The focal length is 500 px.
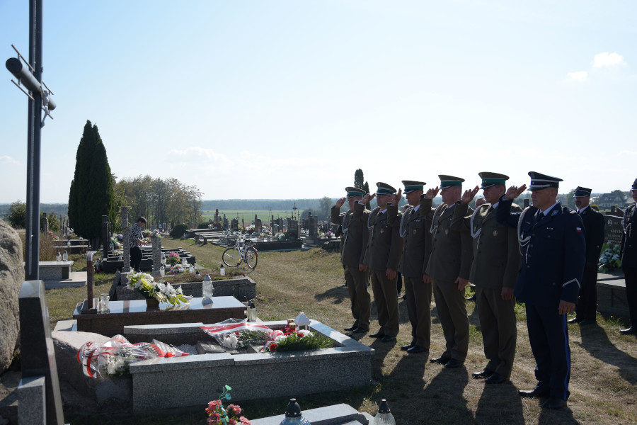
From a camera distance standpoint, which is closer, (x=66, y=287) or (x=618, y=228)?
(x=618, y=228)

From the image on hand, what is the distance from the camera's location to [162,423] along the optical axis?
4391 mm

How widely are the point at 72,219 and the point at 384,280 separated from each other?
20.9m

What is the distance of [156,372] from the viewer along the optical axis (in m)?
4.58

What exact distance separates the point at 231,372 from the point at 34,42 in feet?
10.7

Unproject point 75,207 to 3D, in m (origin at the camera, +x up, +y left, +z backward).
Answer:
(0.22, 11.63, -23.91)

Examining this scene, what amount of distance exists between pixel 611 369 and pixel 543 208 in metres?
2.33

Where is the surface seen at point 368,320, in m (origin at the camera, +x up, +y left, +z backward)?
(-1.66, -0.77, -7.68)

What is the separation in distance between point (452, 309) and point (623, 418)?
193 cm

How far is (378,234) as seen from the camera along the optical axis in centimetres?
721

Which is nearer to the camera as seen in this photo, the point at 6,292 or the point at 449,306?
the point at 6,292

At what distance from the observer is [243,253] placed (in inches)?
639

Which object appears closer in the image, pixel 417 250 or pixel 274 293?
pixel 417 250

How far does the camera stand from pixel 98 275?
1388 centimetres

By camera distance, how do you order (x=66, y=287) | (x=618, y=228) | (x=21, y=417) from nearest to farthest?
(x=21, y=417), (x=618, y=228), (x=66, y=287)

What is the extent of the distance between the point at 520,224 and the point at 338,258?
12.5 metres

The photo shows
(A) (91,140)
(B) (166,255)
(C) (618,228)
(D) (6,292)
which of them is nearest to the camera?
(D) (6,292)

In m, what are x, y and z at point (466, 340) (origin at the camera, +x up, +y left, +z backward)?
(-1.47, -1.71, -5.76)

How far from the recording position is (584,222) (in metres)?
7.78

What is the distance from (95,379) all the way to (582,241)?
455cm

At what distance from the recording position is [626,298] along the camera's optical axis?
788 centimetres

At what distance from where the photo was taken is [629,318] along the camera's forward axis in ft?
25.4

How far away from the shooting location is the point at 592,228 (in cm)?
774
